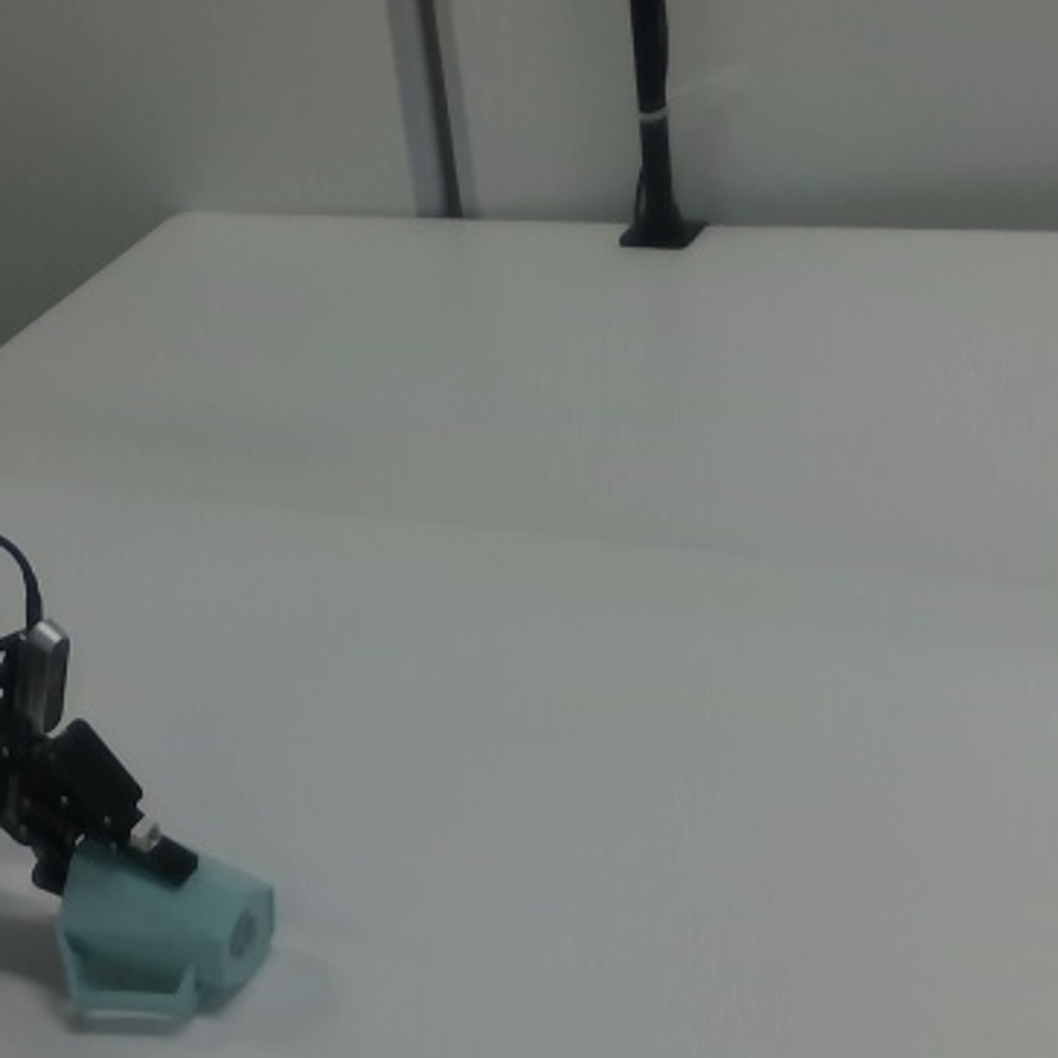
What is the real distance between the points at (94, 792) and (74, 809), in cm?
2.7
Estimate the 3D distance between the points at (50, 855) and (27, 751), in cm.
8.6
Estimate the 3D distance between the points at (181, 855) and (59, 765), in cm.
8.6
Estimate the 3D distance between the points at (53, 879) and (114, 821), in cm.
8.1
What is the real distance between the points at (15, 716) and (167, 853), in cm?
12.1
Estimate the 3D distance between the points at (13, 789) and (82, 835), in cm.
4.8
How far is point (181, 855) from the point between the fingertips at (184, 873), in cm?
1.1
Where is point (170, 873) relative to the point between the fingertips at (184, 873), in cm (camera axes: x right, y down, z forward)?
-0.7, -0.2, -1.4
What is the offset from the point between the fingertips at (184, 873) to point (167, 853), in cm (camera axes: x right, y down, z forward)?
-0.8, -1.3, -1.4
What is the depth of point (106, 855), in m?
1.010
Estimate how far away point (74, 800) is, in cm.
100.3
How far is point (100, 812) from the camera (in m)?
0.984
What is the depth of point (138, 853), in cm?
99.6
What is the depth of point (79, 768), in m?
0.978
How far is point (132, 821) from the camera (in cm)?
100.0
